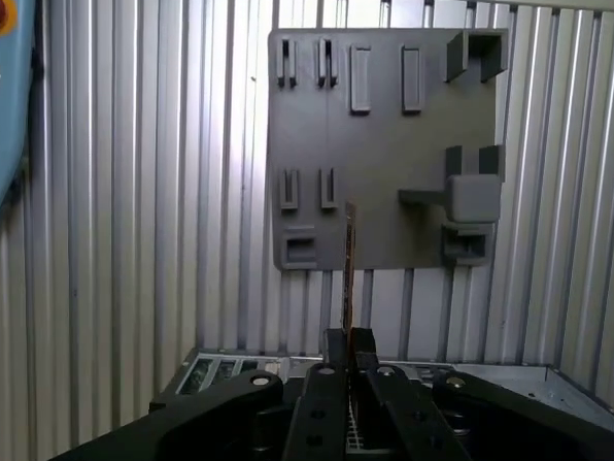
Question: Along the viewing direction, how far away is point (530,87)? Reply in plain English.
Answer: Roughly 37.5 centimeters.

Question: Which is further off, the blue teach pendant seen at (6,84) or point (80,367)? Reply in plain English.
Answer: It would be point (80,367).

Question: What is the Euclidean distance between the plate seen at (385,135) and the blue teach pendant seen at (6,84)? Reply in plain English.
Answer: I get 31.4 centimeters.

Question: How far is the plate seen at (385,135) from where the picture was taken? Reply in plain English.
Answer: Its depth is about 36.7 centimeters.

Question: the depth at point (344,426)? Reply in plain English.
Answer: Its depth is about 9.1 centimeters.

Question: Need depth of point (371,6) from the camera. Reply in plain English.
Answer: Roughly 36.4 centimeters.

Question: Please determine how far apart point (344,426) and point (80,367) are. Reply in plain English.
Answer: That's roughly 38.3 centimeters.

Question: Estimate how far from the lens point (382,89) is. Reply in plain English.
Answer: 36.2 centimeters or so.

